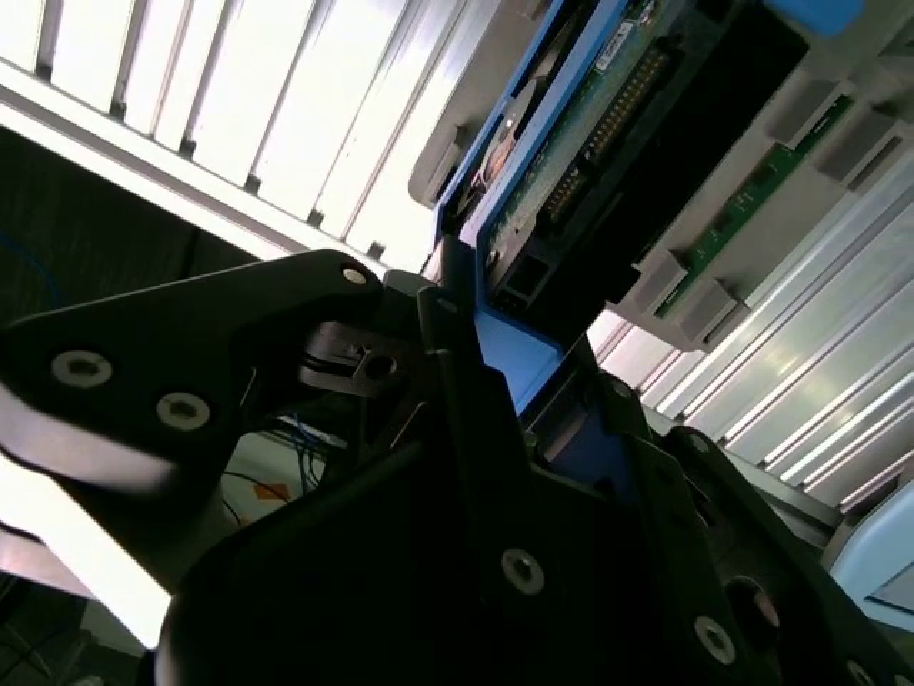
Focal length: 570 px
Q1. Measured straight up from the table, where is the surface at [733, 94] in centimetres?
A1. 20.6 centimetres.

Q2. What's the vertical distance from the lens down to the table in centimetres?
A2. 31.8 centimetres.

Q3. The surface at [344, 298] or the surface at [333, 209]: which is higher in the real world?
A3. The surface at [344, 298].

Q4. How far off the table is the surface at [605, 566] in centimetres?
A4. 26.6 centimetres.

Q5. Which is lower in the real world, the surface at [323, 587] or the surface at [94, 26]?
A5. The surface at [94, 26].

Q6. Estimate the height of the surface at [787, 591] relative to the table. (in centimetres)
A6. 26.0 centimetres.

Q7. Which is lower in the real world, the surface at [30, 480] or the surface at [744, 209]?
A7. The surface at [744, 209].

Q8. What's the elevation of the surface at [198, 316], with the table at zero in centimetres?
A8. 24.6 centimetres.

